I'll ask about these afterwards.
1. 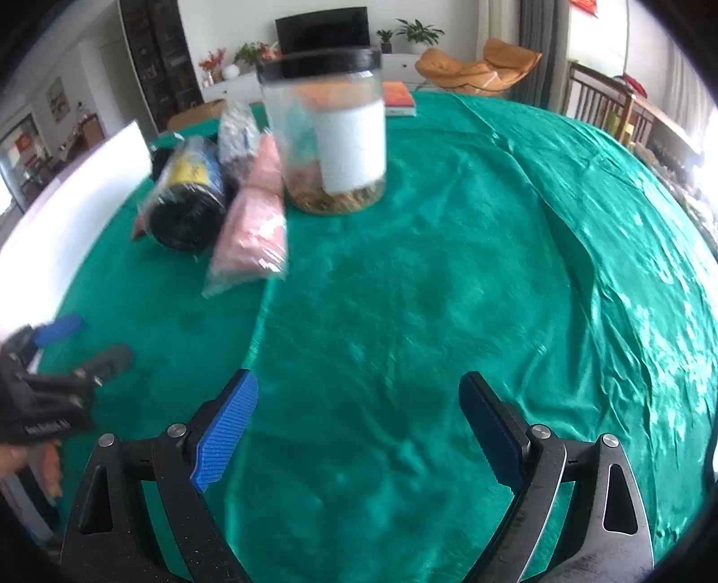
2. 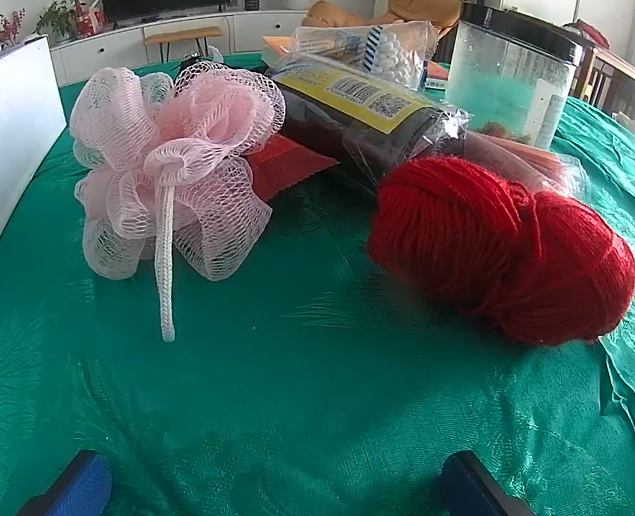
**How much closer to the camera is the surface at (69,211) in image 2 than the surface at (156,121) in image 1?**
78.0in.

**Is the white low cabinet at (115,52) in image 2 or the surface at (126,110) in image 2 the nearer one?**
The surface at (126,110) in image 2.

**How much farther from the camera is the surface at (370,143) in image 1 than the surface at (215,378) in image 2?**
1.6in.

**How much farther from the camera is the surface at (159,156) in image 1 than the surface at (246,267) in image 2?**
1.9in.

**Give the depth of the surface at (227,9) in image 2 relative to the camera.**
94.8in.

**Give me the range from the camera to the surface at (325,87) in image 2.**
7.7in.

